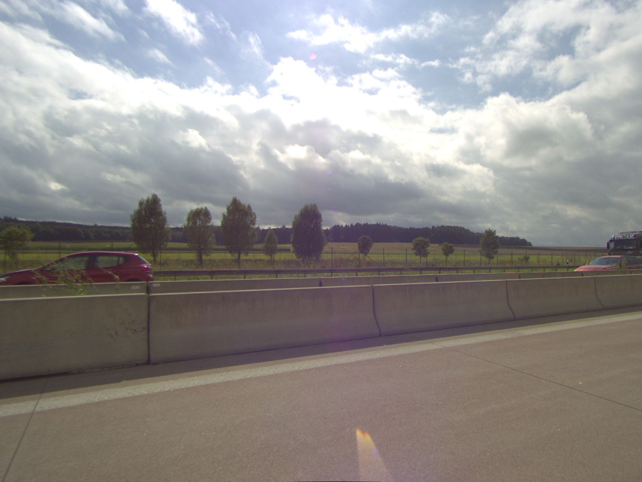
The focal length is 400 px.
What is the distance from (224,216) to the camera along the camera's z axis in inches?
2838

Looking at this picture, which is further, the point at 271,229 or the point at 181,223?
the point at 271,229

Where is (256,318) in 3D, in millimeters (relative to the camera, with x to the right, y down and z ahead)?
(-939, 1087, 5787)

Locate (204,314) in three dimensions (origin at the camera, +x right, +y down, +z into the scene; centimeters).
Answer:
(-158, 95, 544)

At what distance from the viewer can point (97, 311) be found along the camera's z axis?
15.9 ft

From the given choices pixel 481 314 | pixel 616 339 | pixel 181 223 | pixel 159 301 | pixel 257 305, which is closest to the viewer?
pixel 159 301

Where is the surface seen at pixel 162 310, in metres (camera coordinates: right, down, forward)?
(-2.04, 0.86, 5.18)

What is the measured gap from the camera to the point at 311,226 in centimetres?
7773

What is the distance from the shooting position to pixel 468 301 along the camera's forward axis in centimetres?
783

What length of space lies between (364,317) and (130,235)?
65.8 metres

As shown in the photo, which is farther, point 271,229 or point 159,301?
point 271,229

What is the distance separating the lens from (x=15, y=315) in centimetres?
454

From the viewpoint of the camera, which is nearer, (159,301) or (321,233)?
(159,301)

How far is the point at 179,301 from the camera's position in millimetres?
5331

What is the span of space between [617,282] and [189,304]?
445 inches

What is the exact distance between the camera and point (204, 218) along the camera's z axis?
2730 inches

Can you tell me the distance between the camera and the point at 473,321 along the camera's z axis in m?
7.59

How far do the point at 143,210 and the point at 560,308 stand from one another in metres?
65.7

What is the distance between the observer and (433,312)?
24.0 ft

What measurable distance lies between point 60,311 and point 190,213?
67.4 m

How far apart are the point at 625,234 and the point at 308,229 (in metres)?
52.6

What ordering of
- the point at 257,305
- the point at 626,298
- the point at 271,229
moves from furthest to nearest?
1. the point at 271,229
2. the point at 626,298
3. the point at 257,305

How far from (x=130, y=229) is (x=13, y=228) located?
14613mm
